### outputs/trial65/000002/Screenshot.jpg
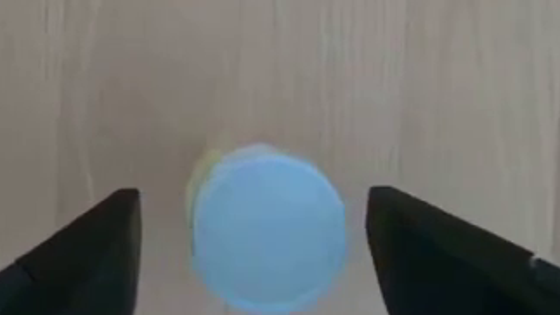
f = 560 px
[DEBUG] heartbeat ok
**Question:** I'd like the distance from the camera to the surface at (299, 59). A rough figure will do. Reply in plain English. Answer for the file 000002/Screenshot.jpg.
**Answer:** The z-distance from the camera to the surface at (299, 59) is 153 mm.

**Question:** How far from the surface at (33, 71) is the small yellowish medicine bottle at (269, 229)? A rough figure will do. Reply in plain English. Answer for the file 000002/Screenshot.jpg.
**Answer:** Going straight from the small yellowish medicine bottle at (269, 229) to the surface at (33, 71) covers 87 mm.

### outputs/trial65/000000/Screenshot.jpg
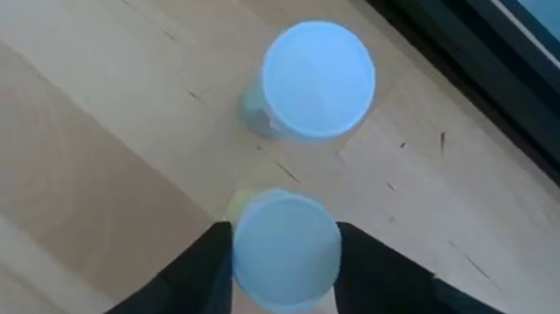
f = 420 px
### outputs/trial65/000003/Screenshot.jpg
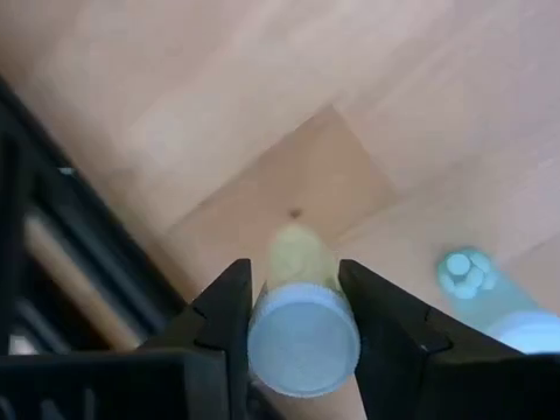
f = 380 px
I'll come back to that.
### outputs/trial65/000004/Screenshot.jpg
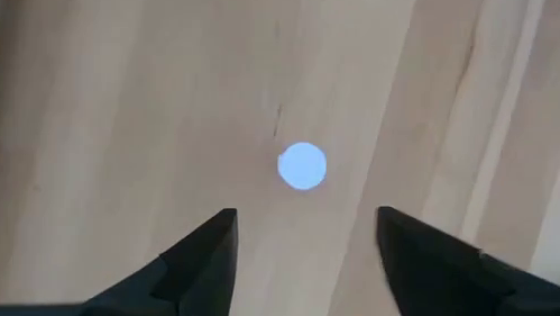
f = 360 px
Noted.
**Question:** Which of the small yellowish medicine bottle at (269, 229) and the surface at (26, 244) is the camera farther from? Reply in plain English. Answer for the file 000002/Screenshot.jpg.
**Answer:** Ranking the small yellowish medicine bottle at (269, 229) and the surface at (26, 244) by depth, the farther comes out as the surface at (26, 244).

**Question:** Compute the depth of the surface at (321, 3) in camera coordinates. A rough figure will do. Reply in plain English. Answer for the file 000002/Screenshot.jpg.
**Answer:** Seen from the camera, the surface at (321, 3) lies at a depth of 153 mm.

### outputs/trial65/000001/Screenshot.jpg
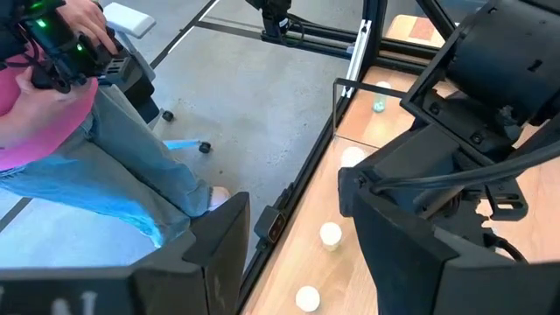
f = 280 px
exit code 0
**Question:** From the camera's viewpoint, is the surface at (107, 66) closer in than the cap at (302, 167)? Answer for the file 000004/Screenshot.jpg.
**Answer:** No.

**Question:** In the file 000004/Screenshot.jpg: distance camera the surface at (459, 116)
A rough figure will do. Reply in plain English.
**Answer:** The distance between the lens and the surface at (459, 116) is 274 mm.

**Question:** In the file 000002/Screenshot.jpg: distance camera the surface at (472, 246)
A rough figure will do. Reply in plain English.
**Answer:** The depth at the surface at (472, 246) is 84 mm.

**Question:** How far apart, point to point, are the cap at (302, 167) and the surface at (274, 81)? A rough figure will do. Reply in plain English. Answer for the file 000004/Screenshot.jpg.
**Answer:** A straight line from the cap at (302, 167) to the surface at (274, 81) would be 86 mm long.

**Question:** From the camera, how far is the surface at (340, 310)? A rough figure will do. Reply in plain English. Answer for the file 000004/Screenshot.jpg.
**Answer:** The distance from the camera to the surface at (340, 310) is 270 mm.

